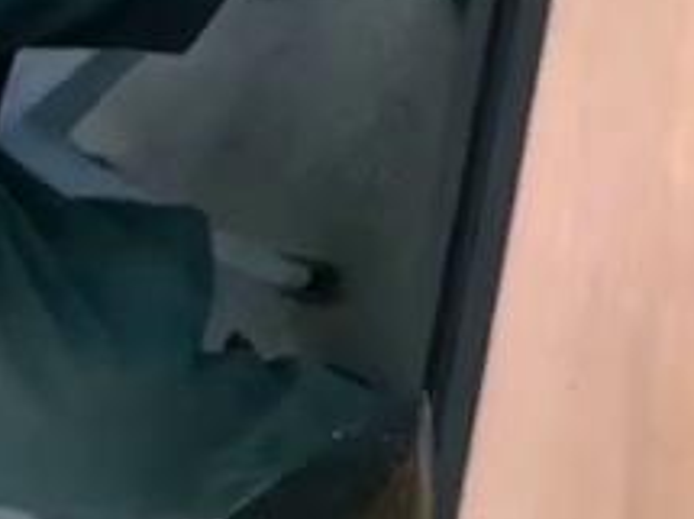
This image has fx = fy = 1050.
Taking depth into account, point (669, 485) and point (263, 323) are 90.0 cm apart.
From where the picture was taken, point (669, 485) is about 21.5 cm away.
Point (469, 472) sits 23.5 cm from the camera.
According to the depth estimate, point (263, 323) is 110.3 cm from the camera.
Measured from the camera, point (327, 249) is 108.3 cm away.
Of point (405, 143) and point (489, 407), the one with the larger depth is point (405, 143).
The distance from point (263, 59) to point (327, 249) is 22.7 cm.
